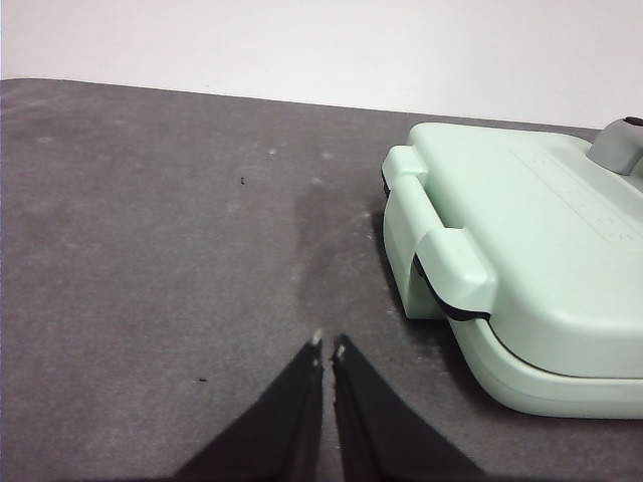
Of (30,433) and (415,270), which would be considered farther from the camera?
(415,270)

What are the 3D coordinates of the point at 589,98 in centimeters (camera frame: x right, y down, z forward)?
(41.9, -23.0, 74.0)

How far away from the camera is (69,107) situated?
0.56 meters

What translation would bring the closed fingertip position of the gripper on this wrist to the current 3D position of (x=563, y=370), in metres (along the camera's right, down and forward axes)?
(0.106, 0.029, 0.086)

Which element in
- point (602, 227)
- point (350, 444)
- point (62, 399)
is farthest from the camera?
point (602, 227)

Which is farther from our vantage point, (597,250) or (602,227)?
(602,227)

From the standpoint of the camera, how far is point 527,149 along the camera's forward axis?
0.36 m

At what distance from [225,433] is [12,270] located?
30.0 cm

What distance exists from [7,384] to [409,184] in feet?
0.86

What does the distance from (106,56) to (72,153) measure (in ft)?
0.80

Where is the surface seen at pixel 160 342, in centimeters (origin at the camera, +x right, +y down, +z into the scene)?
(-9.9, 6.0, 27.0)

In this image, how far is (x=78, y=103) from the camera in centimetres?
57.7

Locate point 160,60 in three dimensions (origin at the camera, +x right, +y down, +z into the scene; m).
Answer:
(-0.235, -0.253, 0.640)

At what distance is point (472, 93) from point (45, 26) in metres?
0.61

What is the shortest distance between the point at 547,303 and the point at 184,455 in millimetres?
181

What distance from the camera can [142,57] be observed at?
25.02 inches

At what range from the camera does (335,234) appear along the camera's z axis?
39.3 centimetres

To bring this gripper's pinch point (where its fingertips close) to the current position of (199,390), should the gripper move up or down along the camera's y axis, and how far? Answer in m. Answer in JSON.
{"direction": "down", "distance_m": 0.050}

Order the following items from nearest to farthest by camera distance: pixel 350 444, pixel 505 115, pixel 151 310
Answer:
pixel 350 444 < pixel 151 310 < pixel 505 115

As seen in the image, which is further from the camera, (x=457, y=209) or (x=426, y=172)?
(x=426, y=172)

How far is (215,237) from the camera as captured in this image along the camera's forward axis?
0.37 metres

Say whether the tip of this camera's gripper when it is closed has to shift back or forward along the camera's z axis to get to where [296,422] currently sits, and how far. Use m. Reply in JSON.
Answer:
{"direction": "back", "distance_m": 0.043}

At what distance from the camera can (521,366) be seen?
0.705 feet

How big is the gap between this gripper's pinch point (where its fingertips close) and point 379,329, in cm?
18.3

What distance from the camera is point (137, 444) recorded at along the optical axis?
21.8 centimetres

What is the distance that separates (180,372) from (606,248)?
0.24 metres

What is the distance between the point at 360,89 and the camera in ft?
2.28
